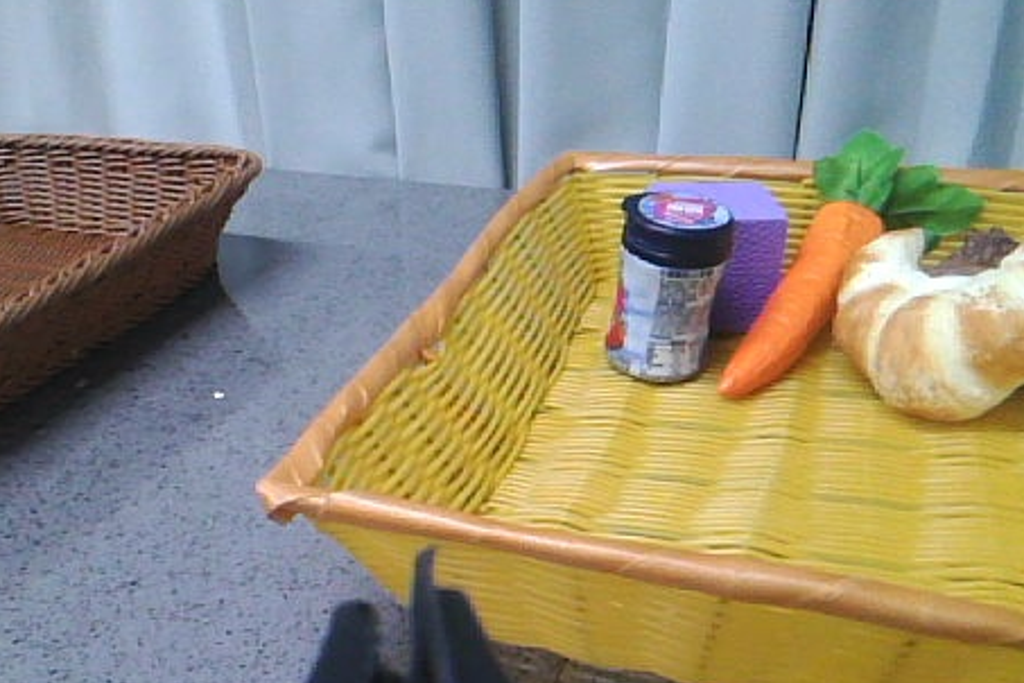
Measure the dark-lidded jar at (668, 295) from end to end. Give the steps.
True size ≈ 8.5 cm
Edges: (658, 382), (681, 195)
Apparent size = √((681 − 658)² + (382 − 195)²) = 188 px
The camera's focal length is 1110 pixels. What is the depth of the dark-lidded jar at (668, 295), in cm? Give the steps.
Distance from the camera = focal length × true size / apparent size = 1110 × 8.5 / 188 = 50.2 cm
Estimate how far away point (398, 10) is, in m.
0.781
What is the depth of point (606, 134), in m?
0.786
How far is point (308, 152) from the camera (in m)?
0.879
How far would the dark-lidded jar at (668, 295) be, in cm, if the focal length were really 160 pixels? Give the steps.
Distance from the camera = focal length × true size / apparent size = 160 × 8.5 / 188 = 7.2 cm
